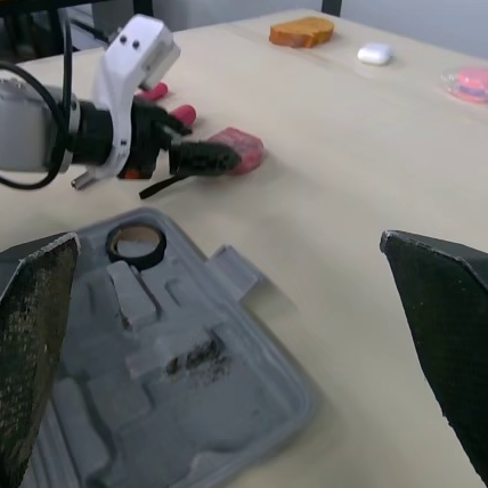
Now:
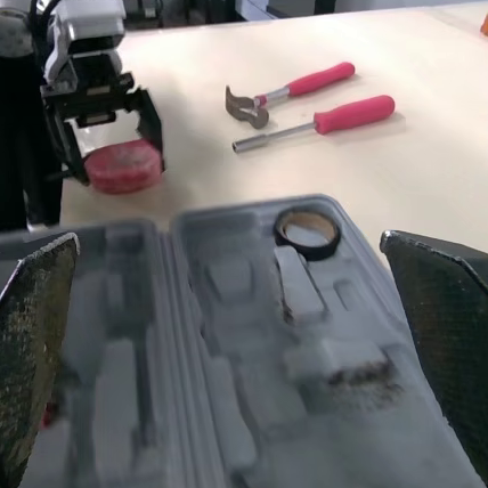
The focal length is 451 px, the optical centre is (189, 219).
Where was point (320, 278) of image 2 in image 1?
[152, 283]
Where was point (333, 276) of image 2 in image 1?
[163, 278]
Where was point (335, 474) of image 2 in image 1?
[182, 450]
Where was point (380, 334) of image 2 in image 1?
[207, 318]
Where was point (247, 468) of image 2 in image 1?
[102, 470]
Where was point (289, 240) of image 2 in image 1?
[120, 255]
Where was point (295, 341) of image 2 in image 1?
[135, 345]
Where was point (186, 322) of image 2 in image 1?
hidden
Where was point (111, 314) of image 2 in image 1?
out of view
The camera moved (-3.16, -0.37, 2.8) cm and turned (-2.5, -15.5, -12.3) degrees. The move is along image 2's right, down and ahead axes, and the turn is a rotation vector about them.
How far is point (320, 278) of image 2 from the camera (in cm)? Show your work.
In image 1: (152, 283)
Lens distortion: small
Corrected for the turn = (152, 283) rotated by (2.5, 15.5, 12.3) degrees = (263, 267)
Parallax in x = 263 − 320 = -57 px
Pixels from centre = 263 − 189 = 74 px
Depth = (focal length × move right − pixels from centre × move ahead) ÷ parallax = (451 × (-3.16) − 74 × 2.8) ÷ (-57) = (-1425.16 − 207.2) ÷ (-57) = -1632.36 ÷ (-57) = 28.6 cm
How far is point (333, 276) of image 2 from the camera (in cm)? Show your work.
In image 1: (163, 278)
Lens distortion: small
Corrected for the turn = (163, 278) rotated by (2.5, 15.5, 12.3) degrees = (275, 265)
Parallax in x = 275 − 333 = -58 px
Pixels from centre = 275 − 189 = 86 px
Depth = (focal length × move right − pixels from centre × move ahead) ÷ parallax = (451 × (-3.16) − 86 × 2.8) ÷ (-58) = (-1425.16 − 240.8) ÷ (-58) = -1665.96 ÷ (-58) = 28.7 cm
